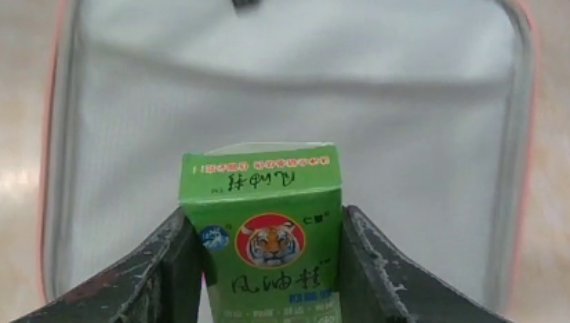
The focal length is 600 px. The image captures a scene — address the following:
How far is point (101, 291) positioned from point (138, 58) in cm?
21.5

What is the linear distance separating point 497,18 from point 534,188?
0.824 feet

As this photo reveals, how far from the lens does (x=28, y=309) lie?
1.264 ft

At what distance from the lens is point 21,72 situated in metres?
0.453

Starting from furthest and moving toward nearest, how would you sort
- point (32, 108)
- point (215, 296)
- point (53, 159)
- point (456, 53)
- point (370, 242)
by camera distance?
point (32, 108), point (456, 53), point (53, 159), point (215, 296), point (370, 242)

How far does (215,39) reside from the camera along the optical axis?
0.295m

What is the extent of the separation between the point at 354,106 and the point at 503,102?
83 millimetres

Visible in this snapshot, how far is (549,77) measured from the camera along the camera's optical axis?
58.5 centimetres

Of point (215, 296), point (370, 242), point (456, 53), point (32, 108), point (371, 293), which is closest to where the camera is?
point (371, 293)

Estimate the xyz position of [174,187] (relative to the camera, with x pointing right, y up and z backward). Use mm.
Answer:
(-56, -13, -307)

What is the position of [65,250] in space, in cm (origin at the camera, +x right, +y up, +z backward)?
(-11.2, -4.5, -30.5)

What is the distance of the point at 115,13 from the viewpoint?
0.935 ft

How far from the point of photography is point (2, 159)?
422 mm

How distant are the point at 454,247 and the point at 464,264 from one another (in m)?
0.011

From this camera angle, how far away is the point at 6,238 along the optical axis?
15.78 inches

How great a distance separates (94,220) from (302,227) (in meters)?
0.202

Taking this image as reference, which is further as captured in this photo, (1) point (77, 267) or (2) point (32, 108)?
(2) point (32, 108)

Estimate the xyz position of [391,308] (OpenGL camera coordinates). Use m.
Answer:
(0.015, -0.021, -0.086)

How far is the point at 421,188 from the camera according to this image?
1.054 ft

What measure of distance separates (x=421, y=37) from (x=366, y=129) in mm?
57

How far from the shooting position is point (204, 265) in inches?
5.41

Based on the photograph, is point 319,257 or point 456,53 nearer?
point 319,257

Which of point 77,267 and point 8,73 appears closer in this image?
point 77,267
